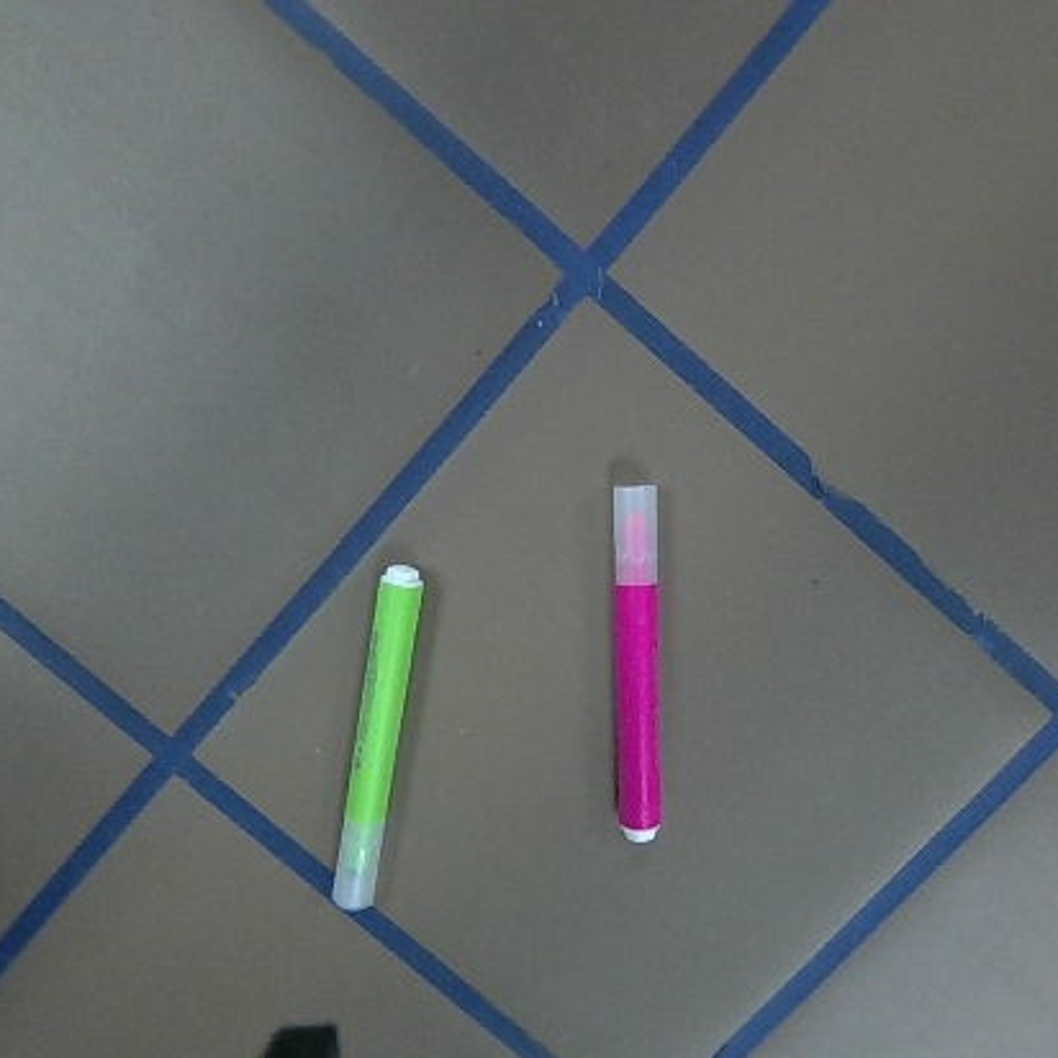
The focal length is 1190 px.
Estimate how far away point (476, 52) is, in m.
0.41
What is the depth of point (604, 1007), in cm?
46.5
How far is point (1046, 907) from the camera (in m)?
0.45
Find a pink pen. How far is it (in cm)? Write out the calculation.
Position in the image: (635, 502)
Opposite edges: (635, 486), (639, 840)
Size in pixels = √((639 - 635)² + (840 - 486)²) = 354 px
Actual size ≈ 13.0 cm
Distance = focal length · actual size / size in pixels = 1190 · 13.0 / 354 = 43.7 cm
